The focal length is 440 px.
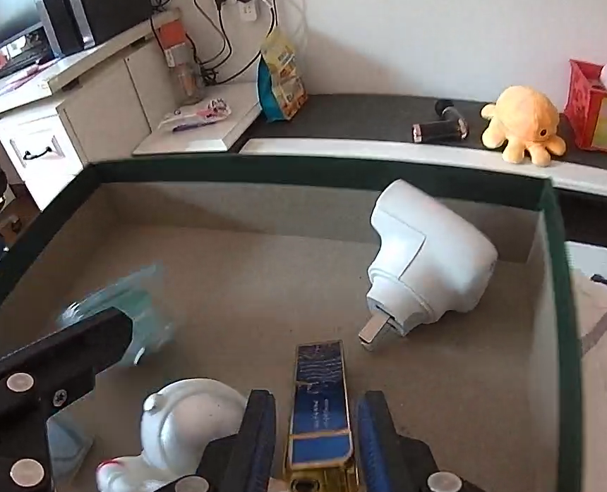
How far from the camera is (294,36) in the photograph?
1.114 metres

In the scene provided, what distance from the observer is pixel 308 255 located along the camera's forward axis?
0.240 metres

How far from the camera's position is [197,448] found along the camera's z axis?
0.124 m

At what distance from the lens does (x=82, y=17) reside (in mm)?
870

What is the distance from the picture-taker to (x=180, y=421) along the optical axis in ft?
0.418

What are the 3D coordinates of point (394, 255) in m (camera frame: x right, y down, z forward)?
(0.038, 0.004, 0.177)

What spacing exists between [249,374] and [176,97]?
117.1 centimetres

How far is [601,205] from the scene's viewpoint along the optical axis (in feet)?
2.545

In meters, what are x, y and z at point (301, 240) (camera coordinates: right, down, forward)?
(-0.001, -0.003, 0.250)

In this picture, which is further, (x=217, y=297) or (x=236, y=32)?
(x=236, y=32)

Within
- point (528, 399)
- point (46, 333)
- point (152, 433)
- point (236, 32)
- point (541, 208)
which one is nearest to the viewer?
point (152, 433)

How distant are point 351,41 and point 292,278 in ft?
3.394

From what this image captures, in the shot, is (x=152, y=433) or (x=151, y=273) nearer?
(x=152, y=433)

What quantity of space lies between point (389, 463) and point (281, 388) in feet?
0.352

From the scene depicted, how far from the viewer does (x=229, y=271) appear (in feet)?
0.792

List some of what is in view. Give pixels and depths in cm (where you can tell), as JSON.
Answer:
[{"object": "blue-and-gold box", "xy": [319, 421]}, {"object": "white charger", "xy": [427, 265], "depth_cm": 17.0}]

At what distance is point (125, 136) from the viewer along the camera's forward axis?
103.2 cm

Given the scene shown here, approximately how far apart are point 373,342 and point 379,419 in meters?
0.086
